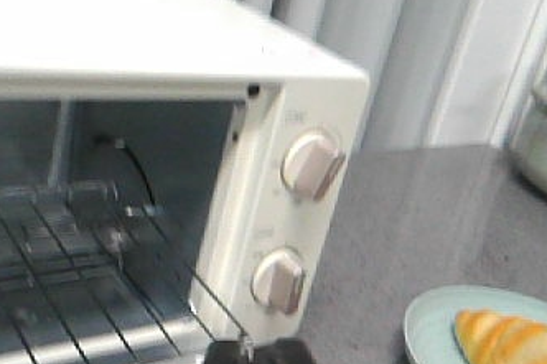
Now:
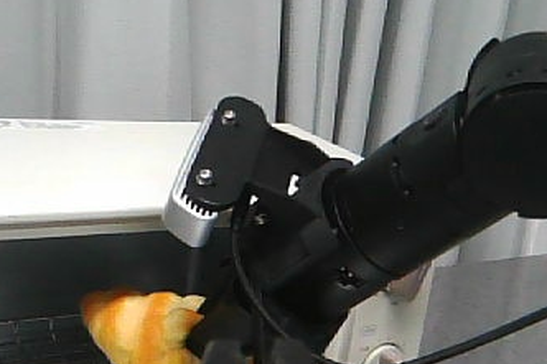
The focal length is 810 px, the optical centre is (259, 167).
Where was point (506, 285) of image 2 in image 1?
[408, 178]
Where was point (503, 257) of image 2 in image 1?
[406, 147]
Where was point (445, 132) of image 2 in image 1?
moved
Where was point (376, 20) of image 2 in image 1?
out of view
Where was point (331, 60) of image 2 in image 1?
out of view
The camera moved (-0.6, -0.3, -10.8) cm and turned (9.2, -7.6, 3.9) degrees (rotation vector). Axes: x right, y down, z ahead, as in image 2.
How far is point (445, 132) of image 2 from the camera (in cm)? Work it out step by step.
Same point in image 1: it moved, so can't triangulate
Depth by eye: about 33.1 cm
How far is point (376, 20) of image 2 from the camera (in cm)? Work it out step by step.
Same point in image 1: out of view, so can't triangulate
Depth by eye: about 84.6 cm
